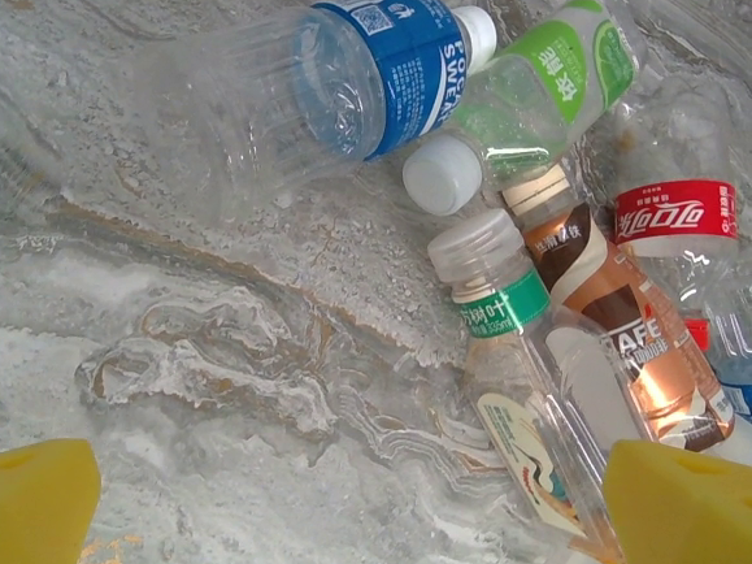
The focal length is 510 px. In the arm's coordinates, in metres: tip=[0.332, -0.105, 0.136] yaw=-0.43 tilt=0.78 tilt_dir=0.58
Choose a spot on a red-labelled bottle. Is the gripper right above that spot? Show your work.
Red-labelled bottle: at (674, 218)
Where the gripper would land: (205, 419)
Offset right in the picture ≈ 0.239 m
Offset up in the picture ≈ 0.102 m
Picture right, in the arm's axes = (cos(yaw), sin(yaw)) = (cos(-0.43), sin(-0.43)) = (0.909, -0.417)
Picture up, in the arm's axes = (-sin(yaw), cos(yaw)) = (0.417, 0.909)
Move = offset right · picture right + offset up · picture up = 0.239 · (0.909, -0.417) + 0.102 · (0.417, 0.909) = (0.260, -0.007) m
Target = tip + move = (0.332, -0.105) + (0.260, -0.007) = (0.592, -0.112) m
Length of the move = √(0.260² + (-0.007)²) = 0.260 m
Lined up (within 0.02 m)? 0.260 ≥ 0.02, so no
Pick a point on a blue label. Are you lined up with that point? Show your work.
Blue label: at (421, 63)
Where the gripper would land: (205, 419)
Offset right in the picture ≈ 0.057 m
Offset up in the picture ≈ 0.131 m
Picture right, in the arm's axes = (cos(yaw), sin(yaw)) = (cos(-0.43), sin(-0.43)) = (0.909, -0.417)
Picture up, in the arm's axes = (-sin(yaw), cos(yaw)) = (0.417, 0.909)
Move = offset right · picture right + offset up · picture up = 0.057 · (0.909, -0.417) + 0.131 · (0.417, 0.909) = (0.106, 0.095) m
Target = tip + move = (0.332, -0.105) + (0.106, 0.095) = (0.438, -0.010) m
Length of the move = √(0.106² + 0.095²) = 0.142 m
Lined up (within 0.02 m)? 0.142 ≥ 0.02, so no
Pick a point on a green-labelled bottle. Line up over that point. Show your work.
Green-labelled bottle: at (544, 89)
Where the gripper would land: (205, 419)
Offset right in the picture ≈ 0.129 m
Offset up in the picture ≈ 0.144 m
Picture right, in the arm's axes = (cos(yaw), sin(yaw)) = (cos(-0.43), sin(-0.43)) = (0.909, -0.417)
Picture up, in the arm's axes = (-sin(yaw), cos(yaw)) = (0.417, 0.909)
Move = offset right · picture right + offset up · picture up = 0.129 · (0.909, -0.417) + 0.144 · (0.417, 0.909) = (0.177, 0.077) m
Target = tip + move = (0.332, -0.105) + (0.177, 0.077) = (0.509, -0.028) m
Length of the move = √(0.177² + 0.077²) = 0.193 m
Lined up before moving (within 0.02 m)? 0.193 ≥ 0.02, so no
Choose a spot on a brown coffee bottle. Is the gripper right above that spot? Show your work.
Brown coffee bottle: at (621, 329)
Where the gripper would land: (205, 419)
Offset right in the picture ≈ 0.187 m
Offset up in the picture ≈ 0.039 m
Picture right, in the arm's axes = (cos(yaw), sin(yaw)) = (cos(-0.43), sin(-0.43)) = (0.909, -0.417)
Picture up, in the arm's axes = (-sin(yaw), cos(yaw)) = (0.417, 0.909)
Move = offset right · picture right + offset up · picture up = 0.187 · (0.909, -0.417) + 0.039 · (0.417, 0.909) = (0.186, -0.043) m
Target = tip + move = (0.332, -0.105) + (0.186, -0.043) = (0.518, -0.148) m
Length of the move = √(0.186² + (-0.043)²) = 0.191 m
Lined up (within 0.02 m)? 0.191 ≥ 0.02, so no
